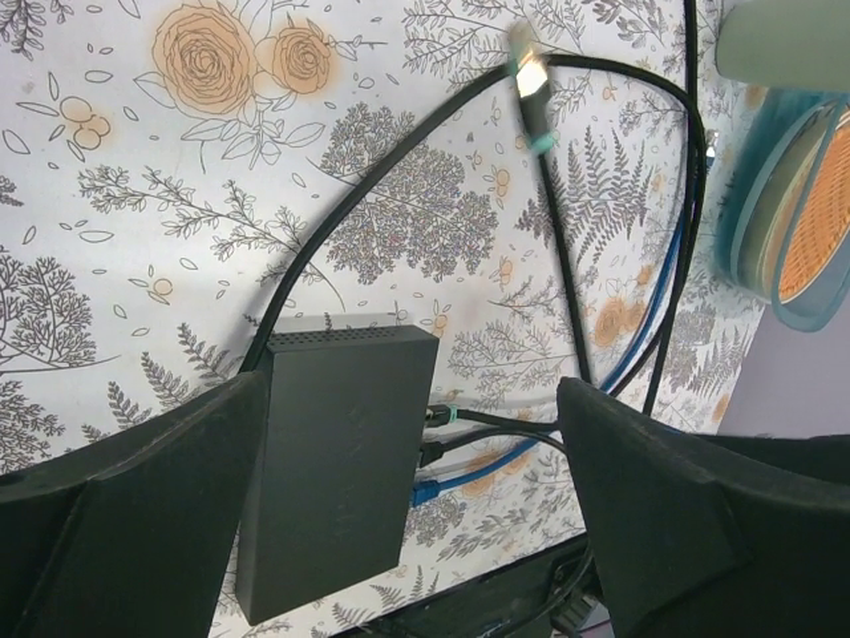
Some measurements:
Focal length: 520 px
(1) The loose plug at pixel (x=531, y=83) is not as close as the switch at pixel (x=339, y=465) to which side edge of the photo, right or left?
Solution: left
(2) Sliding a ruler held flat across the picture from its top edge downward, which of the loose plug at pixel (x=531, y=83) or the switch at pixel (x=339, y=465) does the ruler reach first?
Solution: the loose plug
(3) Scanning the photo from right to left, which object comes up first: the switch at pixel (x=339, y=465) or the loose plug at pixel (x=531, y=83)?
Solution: the loose plug
